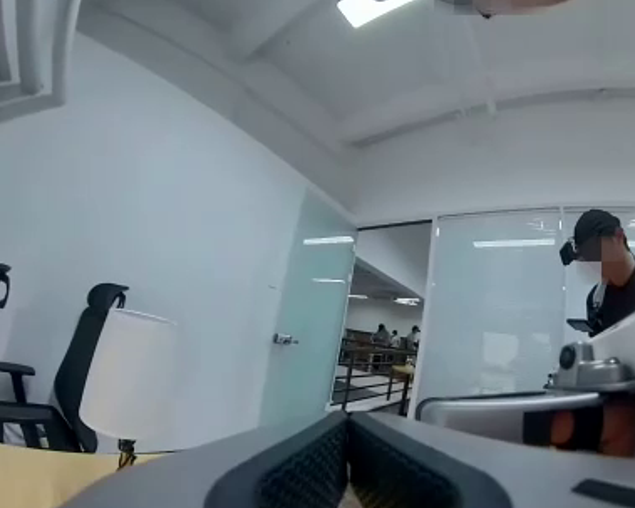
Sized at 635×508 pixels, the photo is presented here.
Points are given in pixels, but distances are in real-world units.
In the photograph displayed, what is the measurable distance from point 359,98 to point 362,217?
124.4cm

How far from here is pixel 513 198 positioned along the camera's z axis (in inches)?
70.01

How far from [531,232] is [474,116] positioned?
4.566ft

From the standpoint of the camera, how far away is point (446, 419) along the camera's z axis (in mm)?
113

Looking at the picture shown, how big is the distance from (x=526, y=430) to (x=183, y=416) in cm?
184.6

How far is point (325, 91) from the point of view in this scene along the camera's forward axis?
2405 mm

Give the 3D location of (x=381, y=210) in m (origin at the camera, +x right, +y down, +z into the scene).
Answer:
(0.663, -0.468, 2.617)

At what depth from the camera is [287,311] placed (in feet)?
6.673

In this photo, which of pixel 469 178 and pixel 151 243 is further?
pixel 469 178

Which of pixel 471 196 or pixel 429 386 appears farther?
pixel 471 196

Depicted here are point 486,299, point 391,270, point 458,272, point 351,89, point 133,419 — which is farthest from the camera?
point 391,270

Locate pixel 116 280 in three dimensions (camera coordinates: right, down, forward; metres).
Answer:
(-1.103, 0.115, 1.201)

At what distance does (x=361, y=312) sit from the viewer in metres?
4.185

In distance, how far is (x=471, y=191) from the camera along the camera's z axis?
2.046m

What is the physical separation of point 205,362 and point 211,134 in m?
1.562

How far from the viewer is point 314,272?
7.471 feet

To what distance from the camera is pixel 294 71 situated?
2211 millimetres

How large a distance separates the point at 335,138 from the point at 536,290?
247.9 centimetres

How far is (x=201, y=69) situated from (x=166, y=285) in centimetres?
162.4

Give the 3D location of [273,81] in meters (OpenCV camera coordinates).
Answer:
(-0.423, -1.632, 2.199)

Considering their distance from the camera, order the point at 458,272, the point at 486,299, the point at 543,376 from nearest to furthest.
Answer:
the point at 543,376 < the point at 486,299 < the point at 458,272

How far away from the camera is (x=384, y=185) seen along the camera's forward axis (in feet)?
8.844

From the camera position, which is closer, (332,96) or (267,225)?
(267,225)
